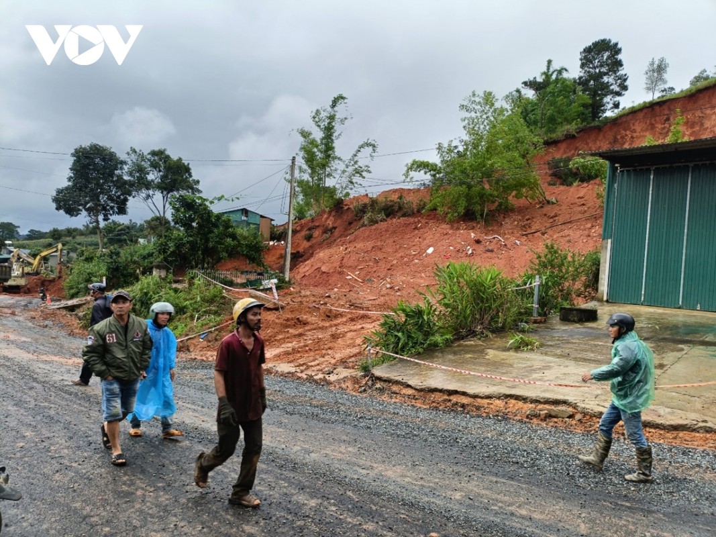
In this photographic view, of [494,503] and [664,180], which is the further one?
[664,180]

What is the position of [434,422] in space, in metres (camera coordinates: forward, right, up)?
(6.00, 0.93, -1.88)

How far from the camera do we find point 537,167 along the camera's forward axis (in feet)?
116

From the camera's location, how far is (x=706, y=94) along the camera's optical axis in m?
30.8

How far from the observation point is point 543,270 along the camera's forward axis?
44.1 ft

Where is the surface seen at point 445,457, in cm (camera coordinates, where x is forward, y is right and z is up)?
(476, 85, -183)

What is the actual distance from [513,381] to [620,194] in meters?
9.71

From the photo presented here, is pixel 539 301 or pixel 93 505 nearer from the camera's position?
pixel 93 505

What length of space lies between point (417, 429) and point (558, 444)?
1514 millimetres

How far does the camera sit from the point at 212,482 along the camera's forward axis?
4.07 meters

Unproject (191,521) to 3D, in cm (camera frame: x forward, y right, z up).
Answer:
(344, -116, -177)

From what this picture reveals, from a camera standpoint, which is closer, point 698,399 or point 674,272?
point 698,399

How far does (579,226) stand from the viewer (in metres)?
25.3

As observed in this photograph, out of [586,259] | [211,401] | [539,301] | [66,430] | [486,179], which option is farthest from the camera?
[486,179]

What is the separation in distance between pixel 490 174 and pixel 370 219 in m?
9.15

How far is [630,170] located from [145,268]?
23.0 meters

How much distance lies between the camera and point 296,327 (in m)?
14.2

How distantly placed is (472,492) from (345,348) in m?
7.52

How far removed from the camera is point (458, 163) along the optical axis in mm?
28266

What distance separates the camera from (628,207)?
46.5 ft

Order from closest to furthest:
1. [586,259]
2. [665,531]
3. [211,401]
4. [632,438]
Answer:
[665,531] → [632,438] → [211,401] → [586,259]

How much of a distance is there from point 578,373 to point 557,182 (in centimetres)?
2997

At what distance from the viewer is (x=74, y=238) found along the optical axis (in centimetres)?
7194
